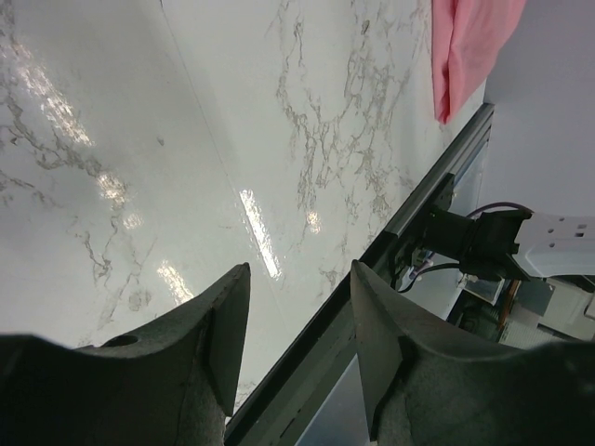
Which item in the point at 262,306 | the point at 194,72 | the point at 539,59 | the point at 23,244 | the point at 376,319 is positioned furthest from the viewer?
the point at 539,59

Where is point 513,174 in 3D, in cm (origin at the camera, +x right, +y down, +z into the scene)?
(43.0, -10.3, 73.7)

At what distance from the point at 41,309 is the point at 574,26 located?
71.5 cm

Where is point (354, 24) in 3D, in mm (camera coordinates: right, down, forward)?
(38, -145, 263)

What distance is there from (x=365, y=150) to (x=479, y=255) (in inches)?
9.30

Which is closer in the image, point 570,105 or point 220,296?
point 220,296

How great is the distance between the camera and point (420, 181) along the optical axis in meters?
0.48

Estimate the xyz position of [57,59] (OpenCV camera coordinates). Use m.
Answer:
(-0.090, -0.060, 0.131)

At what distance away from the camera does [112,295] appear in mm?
180

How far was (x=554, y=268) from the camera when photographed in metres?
0.40

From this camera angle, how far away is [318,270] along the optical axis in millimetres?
343

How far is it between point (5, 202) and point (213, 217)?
0.10 meters

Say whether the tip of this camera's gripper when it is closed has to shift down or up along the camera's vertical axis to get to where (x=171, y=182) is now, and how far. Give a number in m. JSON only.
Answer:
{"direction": "up", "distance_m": 0.040}

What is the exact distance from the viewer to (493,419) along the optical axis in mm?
45

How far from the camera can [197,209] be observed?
205mm

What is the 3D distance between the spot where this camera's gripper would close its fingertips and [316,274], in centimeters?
19.5

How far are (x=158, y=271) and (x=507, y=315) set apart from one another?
3.49 m

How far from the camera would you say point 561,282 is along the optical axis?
286.3 centimetres

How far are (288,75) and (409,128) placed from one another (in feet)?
0.71

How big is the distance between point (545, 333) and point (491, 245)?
316.3cm

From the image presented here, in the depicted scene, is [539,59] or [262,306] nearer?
[262,306]

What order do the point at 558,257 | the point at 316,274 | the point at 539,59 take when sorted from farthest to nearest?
the point at 539,59 → the point at 558,257 → the point at 316,274

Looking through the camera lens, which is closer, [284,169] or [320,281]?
[284,169]

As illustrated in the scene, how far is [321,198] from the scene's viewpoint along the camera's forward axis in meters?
0.30

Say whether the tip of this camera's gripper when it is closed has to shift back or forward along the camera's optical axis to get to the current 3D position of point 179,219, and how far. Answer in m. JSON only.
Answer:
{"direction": "forward", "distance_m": 0.049}

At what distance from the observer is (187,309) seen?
0.10 metres

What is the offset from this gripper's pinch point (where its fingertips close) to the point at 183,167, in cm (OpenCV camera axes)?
(-6.0, -4.8, 4.0)
